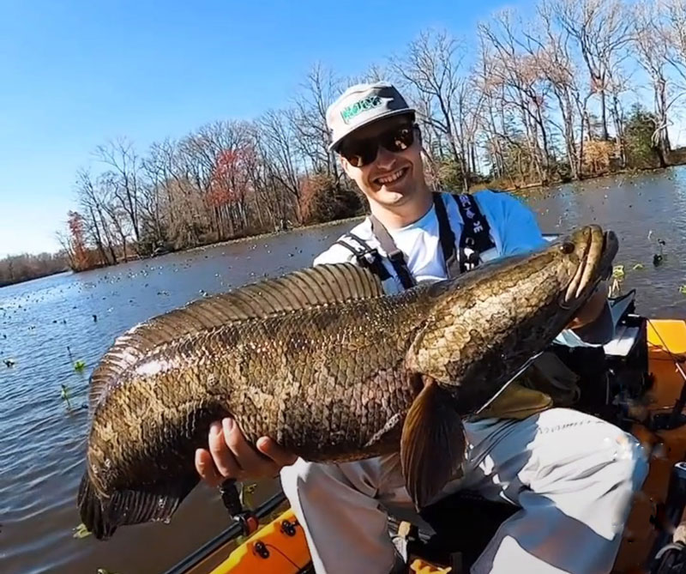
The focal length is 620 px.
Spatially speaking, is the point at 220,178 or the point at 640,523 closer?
the point at 640,523

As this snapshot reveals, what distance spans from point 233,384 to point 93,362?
34.1 ft

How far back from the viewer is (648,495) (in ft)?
9.20

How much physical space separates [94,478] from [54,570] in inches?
127

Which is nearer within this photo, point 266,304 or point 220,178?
point 266,304

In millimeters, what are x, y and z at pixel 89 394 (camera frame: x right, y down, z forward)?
(-1025, 433, 2496)

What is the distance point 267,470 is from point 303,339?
576mm

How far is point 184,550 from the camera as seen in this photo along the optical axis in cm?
477

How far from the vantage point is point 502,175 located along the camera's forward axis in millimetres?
45594

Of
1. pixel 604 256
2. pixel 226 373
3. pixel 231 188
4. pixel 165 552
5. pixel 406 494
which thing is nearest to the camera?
pixel 604 256

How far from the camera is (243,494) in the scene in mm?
5242

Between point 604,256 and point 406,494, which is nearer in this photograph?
point 604,256

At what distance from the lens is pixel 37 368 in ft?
40.0

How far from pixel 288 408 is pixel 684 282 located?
913 centimetres

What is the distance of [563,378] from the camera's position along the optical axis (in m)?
2.73

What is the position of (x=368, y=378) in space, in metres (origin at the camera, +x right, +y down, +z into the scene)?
(0.08, 0.30, 2.01)

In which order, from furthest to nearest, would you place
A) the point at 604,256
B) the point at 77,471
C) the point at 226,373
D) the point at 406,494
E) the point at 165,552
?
the point at 77,471 > the point at 165,552 > the point at 406,494 > the point at 226,373 > the point at 604,256

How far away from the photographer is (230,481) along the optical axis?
96.2 inches

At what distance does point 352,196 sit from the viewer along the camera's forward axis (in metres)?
48.0

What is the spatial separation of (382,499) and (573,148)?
142 ft

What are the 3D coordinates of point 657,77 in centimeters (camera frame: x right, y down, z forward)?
(2019, -1344, 3966)

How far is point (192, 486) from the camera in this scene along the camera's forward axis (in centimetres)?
243

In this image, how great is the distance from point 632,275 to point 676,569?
8.95 meters
